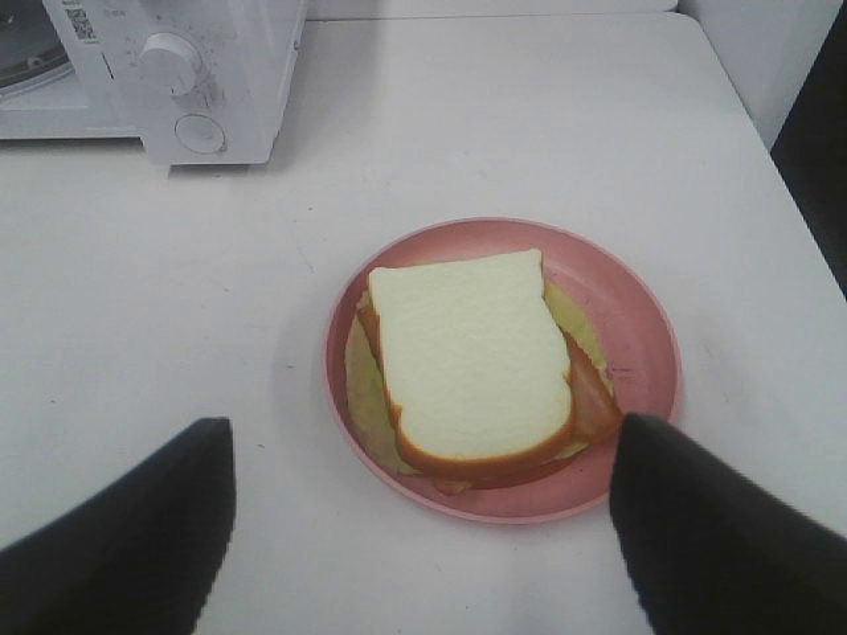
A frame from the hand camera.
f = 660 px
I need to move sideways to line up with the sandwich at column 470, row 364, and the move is 3 cm right.
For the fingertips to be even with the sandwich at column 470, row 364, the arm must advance 21 cm.
